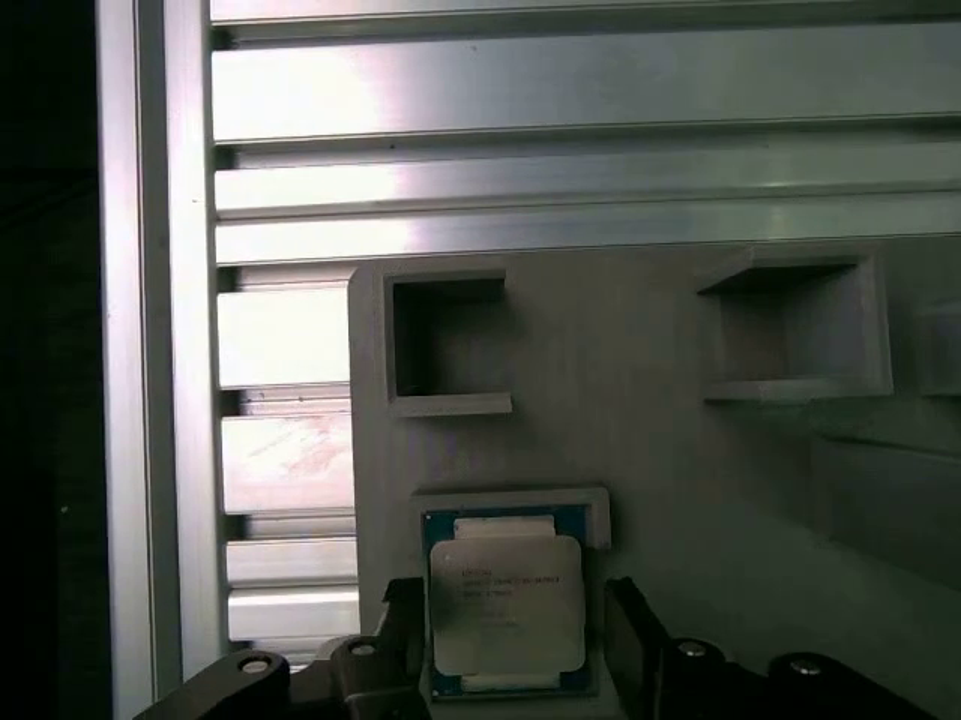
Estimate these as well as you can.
Estimate the grey block fixture at [796, 330]'s real width, not how big it looks in the image. Round it. Write numbers in words. Answer: five centimetres
Please report the distance between the lens and the grey block fixture at [796, 330]. Round it. Write numbers in words. Answer: eighteen centimetres
